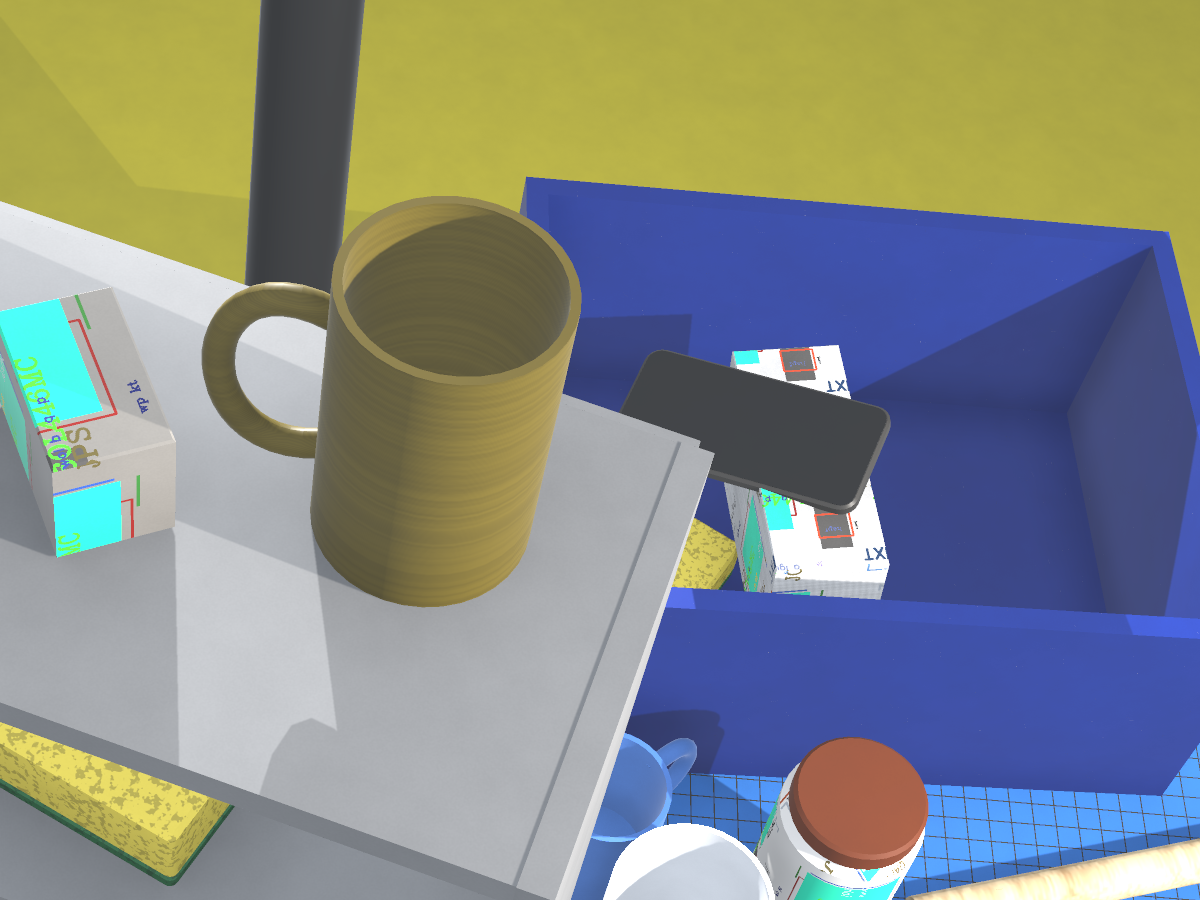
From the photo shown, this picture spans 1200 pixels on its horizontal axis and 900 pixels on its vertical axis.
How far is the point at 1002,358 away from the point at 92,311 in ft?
2.892

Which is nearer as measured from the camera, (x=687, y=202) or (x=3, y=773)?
(x=3, y=773)

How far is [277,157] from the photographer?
1.131 m

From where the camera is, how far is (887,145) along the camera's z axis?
3031 mm

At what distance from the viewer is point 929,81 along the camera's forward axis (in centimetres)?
312.1

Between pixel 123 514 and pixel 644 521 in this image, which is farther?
pixel 644 521

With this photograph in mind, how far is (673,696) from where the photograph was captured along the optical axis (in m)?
1.247

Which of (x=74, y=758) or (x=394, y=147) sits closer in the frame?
(x=74, y=758)

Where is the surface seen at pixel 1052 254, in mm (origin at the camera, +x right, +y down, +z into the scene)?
(278, -120, 1399)

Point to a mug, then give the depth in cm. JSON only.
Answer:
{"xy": [404, 432], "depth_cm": 64.2}

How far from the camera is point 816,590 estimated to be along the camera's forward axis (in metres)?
1.268

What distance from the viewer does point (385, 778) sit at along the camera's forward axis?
26.40 inches

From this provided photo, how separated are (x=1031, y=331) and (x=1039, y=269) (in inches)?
2.35

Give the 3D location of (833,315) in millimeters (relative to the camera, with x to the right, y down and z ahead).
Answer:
(148, -85, 1438)

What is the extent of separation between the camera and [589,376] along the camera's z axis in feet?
4.851

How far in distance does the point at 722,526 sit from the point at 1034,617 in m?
0.267

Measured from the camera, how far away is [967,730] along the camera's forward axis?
4.223 ft

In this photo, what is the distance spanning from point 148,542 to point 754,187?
229.1 cm

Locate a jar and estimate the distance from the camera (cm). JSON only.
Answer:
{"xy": [844, 824], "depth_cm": 115.8}
